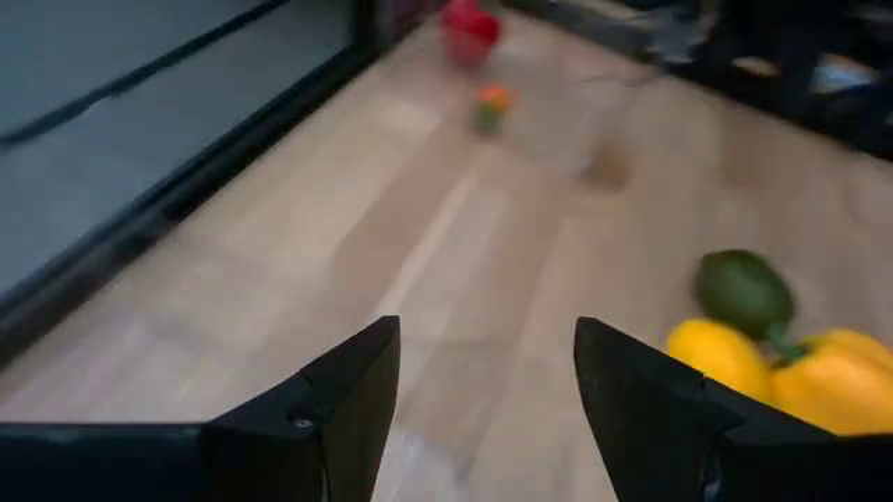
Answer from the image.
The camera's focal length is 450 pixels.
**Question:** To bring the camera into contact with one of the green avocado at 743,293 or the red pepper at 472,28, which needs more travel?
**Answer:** the red pepper

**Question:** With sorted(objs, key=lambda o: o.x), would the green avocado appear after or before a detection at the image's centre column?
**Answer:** after

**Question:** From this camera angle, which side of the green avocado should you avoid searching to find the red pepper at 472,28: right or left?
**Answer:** right

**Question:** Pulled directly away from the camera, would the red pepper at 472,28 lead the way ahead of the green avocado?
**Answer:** yes

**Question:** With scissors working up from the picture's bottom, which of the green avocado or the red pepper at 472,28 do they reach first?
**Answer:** the green avocado

